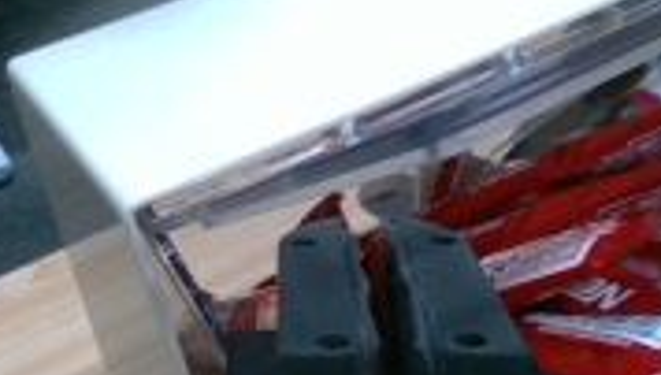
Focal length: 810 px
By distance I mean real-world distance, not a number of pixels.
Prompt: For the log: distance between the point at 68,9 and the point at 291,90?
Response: Close to 2096 mm.

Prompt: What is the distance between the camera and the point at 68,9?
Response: Approximately 2094 mm.

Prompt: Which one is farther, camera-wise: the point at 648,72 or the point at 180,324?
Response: The point at 648,72 lies farther out.

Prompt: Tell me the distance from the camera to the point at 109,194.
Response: I'd say 140 mm.

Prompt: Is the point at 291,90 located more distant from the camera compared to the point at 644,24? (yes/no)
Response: No

